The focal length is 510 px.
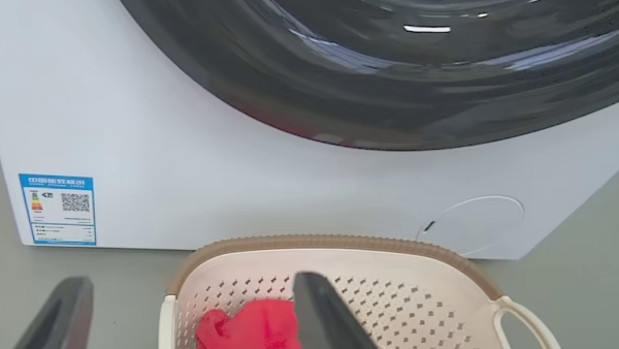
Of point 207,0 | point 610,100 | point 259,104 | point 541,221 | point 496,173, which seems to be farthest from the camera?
point 541,221

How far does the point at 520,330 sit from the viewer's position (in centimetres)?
62.6

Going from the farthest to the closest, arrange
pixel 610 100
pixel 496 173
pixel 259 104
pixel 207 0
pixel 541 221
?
pixel 541 221 > pixel 496 173 > pixel 610 100 > pixel 259 104 > pixel 207 0

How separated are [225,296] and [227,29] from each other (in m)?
0.243

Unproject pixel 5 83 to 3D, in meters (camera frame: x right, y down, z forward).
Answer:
(-0.224, -0.070, 0.339)

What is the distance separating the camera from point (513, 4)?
0.374m

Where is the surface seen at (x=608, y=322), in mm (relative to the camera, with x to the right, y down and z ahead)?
(359, 183, 678)

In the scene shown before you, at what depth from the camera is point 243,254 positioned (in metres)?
0.428

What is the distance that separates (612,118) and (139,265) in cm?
47.5

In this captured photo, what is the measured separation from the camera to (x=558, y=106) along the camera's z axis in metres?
0.410

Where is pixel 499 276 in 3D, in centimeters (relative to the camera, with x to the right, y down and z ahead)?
(23.3, 12.9, 67.9)

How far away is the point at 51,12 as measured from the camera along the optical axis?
309 millimetres

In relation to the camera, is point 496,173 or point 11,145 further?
point 496,173

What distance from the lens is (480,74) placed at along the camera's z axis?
38.4 centimetres

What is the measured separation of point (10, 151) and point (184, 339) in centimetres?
21.8

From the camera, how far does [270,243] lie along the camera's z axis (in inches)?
16.95

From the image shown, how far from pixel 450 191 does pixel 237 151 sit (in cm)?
22.7

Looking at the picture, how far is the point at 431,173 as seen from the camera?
1.681ft

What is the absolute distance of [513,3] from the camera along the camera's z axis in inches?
14.72

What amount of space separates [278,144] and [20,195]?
247 mm

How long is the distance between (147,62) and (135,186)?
14.2 centimetres

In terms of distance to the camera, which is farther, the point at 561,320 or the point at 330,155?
the point at 561,320

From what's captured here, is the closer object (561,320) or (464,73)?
(464,73)
